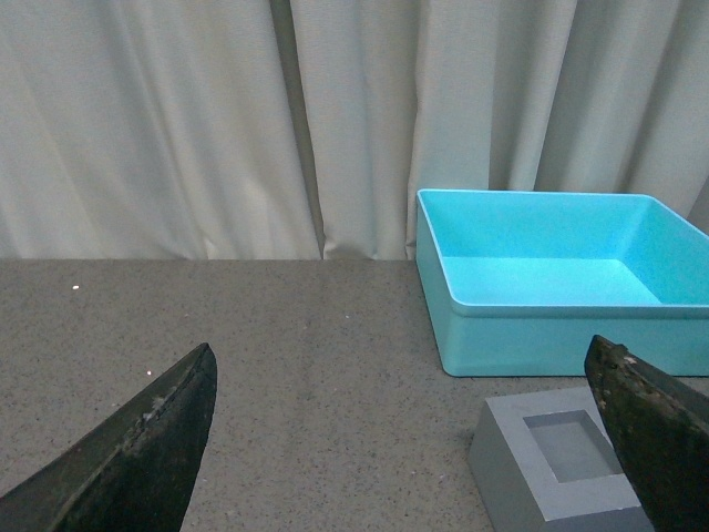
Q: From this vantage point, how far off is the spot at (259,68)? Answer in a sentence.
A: The distance from the camera to the spot at (259,68) is 47.5cm.
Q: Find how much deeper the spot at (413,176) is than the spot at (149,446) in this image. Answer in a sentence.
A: The spot at (413,176) is farther from the camera than the spot at (149,446) by 49.5cm.
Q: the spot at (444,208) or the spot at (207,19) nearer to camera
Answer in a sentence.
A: Comparing the spot at (444,208) and the spot at (207,19), the smaller distance from the camera belongs to the spot at (207,19).
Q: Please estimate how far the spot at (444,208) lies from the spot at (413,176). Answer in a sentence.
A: The segment joining the spot at (444,208) and the spot at (413,176) has a length of 6.6cm.
